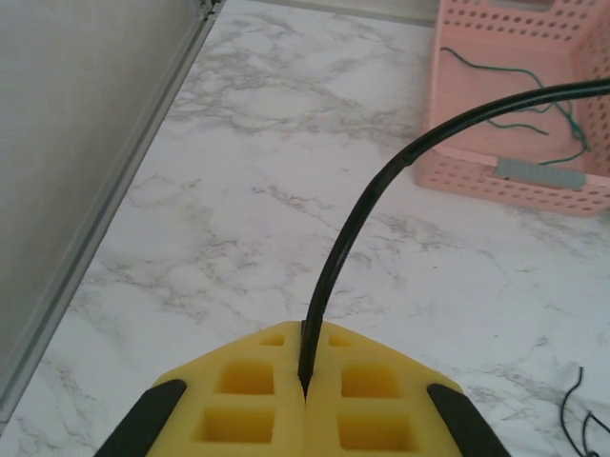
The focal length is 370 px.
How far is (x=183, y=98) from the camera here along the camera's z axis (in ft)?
1.608

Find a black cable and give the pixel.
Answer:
(362,208)

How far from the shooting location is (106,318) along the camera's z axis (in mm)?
368

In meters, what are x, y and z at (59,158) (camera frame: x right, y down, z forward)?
(-0.266, -0.076, 0.401)

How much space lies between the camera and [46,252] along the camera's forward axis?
408 millimetres

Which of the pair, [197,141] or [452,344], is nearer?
[452,344]

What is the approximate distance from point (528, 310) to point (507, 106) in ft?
1.187

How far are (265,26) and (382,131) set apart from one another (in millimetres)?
253

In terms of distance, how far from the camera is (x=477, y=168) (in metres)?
0.357

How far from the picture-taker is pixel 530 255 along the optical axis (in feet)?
1.282

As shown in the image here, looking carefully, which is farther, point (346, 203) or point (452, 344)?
point (346, 203)

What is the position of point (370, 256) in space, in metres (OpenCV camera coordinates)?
(0.071, 0.030, 0.393)

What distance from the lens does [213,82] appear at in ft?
1.647

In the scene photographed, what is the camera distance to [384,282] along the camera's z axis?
1.248 ft

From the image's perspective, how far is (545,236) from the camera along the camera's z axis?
0.400 m

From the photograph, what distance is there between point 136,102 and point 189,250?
255 millimetres

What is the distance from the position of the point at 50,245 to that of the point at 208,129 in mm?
224

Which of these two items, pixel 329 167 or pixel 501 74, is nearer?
pixel 329 167
